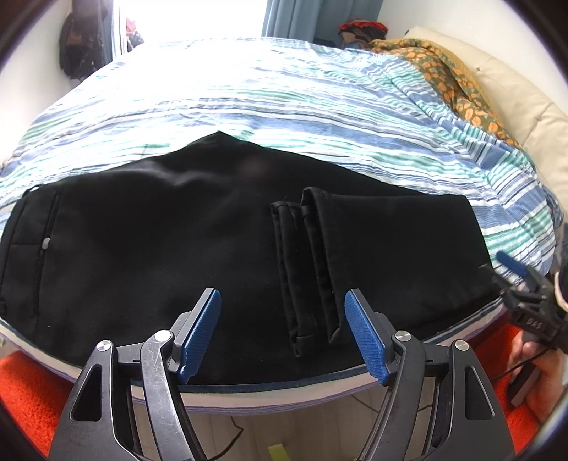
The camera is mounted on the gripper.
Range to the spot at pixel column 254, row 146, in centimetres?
Looks like 22.2 centimetres.
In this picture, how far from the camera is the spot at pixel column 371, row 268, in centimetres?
Approximately 17.1 centimetres.
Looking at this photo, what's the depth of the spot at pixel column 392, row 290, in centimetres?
It's roughly 16.9 centimetres from the lens.
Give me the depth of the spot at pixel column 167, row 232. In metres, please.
It's about 0.172 metres away.
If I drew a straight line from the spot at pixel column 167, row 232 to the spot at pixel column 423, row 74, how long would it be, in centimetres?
They're about 114.8 centimetres apart.
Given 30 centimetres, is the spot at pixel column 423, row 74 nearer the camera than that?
nope
